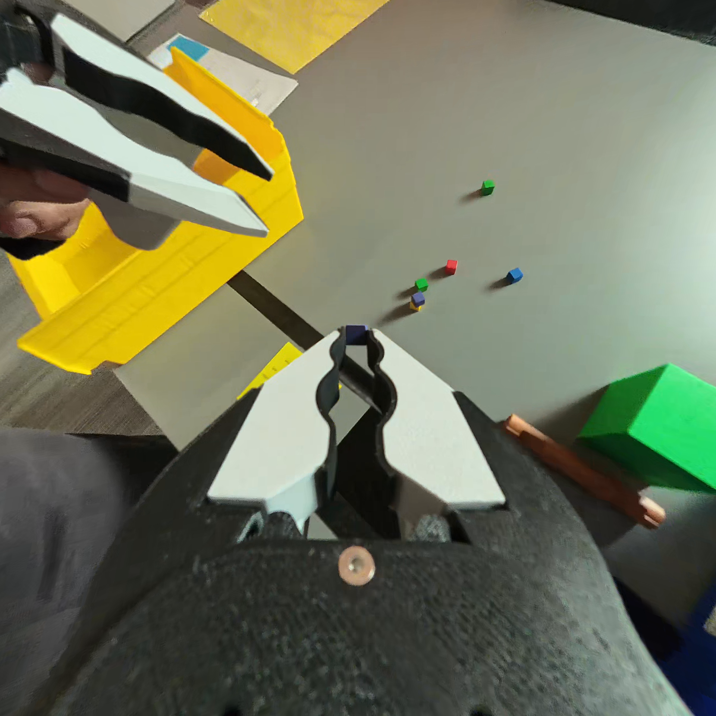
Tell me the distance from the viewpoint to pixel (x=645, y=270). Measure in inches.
Roughly 11.5 inches from the viewpoint.
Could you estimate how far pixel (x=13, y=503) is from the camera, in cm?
About 23.4 centimeters.
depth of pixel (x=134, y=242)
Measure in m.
About 0.163 meters from the camera.
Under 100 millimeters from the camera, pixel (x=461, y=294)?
No
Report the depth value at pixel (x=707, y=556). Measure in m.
Close to 0.221 meters.
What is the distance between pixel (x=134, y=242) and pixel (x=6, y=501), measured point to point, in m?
Somewhere around 0.239 meters.
